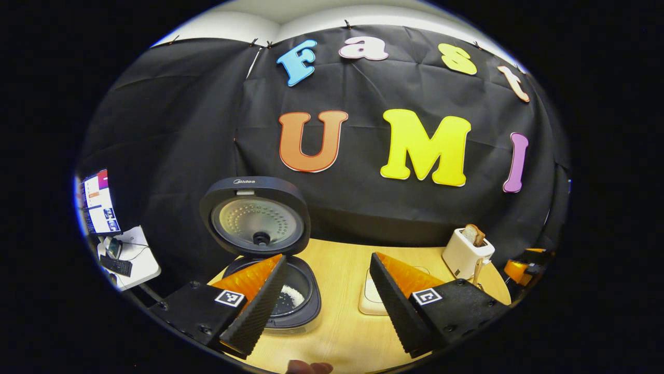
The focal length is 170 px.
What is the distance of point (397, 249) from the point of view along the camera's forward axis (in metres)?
0.618

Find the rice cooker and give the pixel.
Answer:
[298, 280]

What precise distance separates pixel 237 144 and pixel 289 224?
67.8cm

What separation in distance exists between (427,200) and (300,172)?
0.516 m

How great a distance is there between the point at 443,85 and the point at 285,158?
0.766m

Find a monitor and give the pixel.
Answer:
[99,202]

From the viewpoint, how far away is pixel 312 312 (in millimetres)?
221

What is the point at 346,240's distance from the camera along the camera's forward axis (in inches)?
27.18

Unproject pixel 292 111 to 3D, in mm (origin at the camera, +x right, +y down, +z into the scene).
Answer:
(-171, -397, 659)

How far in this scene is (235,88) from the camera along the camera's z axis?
2.143 feet

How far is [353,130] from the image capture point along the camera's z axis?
0.573 metres

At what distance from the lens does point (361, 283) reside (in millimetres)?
439

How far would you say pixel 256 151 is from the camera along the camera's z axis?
72.8 centimetres

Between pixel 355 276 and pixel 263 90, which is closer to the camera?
pixel 355 276

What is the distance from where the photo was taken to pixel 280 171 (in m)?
0.701

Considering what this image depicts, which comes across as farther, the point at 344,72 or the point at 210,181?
the point at 210,181

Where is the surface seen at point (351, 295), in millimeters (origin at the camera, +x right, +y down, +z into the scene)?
(63, 358, 385)

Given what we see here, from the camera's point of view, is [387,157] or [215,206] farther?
[387,157]

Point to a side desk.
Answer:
(132,260)

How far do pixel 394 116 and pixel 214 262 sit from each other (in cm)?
122.2
